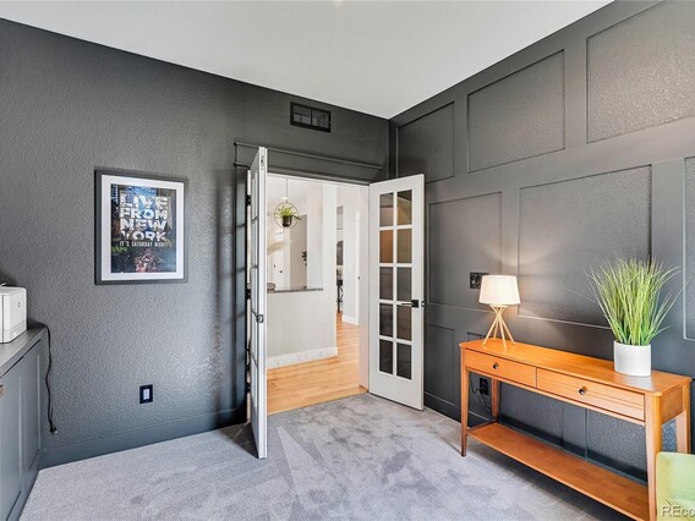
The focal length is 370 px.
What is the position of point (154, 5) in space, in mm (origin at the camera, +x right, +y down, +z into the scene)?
(-1072, -1420, 2060)

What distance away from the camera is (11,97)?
2237 mm

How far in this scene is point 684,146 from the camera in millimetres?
1776

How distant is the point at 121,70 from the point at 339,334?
4840 mm

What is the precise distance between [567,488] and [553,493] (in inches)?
4.3

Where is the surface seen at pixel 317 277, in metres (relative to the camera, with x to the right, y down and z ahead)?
(-0.44, 0.24, 5.47)

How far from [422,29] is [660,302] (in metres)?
2.01

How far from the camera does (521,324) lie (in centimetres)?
250

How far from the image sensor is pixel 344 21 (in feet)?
7.15

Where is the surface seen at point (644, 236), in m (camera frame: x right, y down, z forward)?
(1.56, -0.13, 1.94)

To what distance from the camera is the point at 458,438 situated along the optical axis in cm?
265

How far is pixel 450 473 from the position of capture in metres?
2.22

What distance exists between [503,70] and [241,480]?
3.16m

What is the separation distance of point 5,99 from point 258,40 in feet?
5.10

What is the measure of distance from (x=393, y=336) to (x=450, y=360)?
575mm

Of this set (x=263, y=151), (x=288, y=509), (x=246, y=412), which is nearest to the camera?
(x=288, y=509)

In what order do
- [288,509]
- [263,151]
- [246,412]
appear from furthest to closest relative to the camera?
[246,412] > [263,151] > [288,509]

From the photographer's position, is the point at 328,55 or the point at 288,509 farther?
the point at 328,55

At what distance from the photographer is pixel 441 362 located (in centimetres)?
315

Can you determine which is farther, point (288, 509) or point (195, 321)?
point (195, 321)

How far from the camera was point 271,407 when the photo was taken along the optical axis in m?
3.22

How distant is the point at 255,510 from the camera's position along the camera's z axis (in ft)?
6.24
